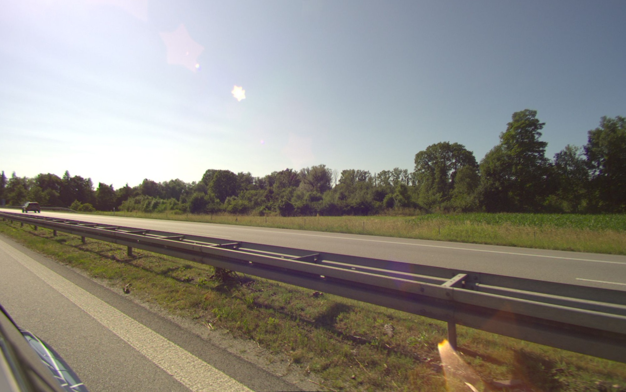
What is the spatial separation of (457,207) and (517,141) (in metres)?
12.8

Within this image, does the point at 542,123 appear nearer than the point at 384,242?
No

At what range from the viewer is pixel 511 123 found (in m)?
53.0

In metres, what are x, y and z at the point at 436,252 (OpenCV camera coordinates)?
(4.15, 1.80, 10.48)

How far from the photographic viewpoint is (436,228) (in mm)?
21407

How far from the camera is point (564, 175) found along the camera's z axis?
47.7 meters

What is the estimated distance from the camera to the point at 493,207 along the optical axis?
51.5m

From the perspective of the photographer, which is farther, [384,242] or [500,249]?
[384,242]

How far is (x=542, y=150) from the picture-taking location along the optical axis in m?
48.7

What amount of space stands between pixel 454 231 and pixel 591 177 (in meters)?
39.8

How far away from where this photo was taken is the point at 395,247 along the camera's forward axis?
38.1 feet

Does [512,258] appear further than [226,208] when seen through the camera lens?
No

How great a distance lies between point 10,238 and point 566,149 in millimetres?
72448

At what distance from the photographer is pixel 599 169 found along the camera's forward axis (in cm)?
4480

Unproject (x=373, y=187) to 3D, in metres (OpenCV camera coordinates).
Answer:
(12.38, -1.35, 61.65)

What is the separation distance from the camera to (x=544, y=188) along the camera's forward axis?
47792 mm

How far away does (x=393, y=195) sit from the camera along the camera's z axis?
193 feet

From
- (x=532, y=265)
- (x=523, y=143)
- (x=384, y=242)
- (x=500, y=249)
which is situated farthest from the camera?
(x=523, y=143)

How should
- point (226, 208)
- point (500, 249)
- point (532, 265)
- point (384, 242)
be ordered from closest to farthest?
point (532, 265), point (500, 249), point (384, 242), point (226, 208)

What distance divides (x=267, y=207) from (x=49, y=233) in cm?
5768

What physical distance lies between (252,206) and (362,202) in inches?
1130

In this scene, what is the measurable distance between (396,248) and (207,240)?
737 centimetres

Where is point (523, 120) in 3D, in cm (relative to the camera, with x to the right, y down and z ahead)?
(3309, -1103, 4992)
